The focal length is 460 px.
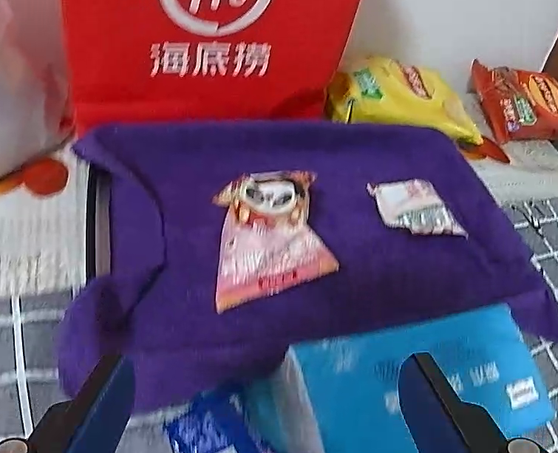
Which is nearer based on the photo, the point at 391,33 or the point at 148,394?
the point at 148,394

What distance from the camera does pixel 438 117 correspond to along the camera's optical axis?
466 millimetres

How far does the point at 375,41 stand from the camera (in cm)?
52.0

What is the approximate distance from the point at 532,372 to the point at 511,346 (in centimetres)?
2.3

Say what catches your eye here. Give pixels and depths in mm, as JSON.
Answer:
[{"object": "panda packet", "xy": [268, 239], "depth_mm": 295}, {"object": "orange packet", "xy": [527, 102], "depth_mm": 533}, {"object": "purple cloth", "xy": [165, 305], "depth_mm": 286}, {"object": "blue box", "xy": [369, 413], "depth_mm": 208}, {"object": "small white packet", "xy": [416, 209], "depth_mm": 368}, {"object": "yellow chips bag", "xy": [394, 91], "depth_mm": 452}]

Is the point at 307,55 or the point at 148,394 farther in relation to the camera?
the point at 307,55

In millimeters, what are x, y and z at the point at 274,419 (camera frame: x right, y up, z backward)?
(-2, -115, -254)

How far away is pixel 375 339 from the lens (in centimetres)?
23.6

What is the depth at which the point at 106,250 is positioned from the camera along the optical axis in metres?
0.296

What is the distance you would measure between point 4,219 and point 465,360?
339 mm

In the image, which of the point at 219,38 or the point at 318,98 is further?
the point at 318,98

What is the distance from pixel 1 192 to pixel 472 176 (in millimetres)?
417

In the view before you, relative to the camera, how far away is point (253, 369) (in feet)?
0.816

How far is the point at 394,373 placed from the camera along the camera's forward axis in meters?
0.223

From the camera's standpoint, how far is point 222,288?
295 mm

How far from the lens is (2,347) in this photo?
0.775 feet

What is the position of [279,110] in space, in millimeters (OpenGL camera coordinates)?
(0, 103, -394)

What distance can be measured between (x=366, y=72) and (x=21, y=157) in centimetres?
34.8
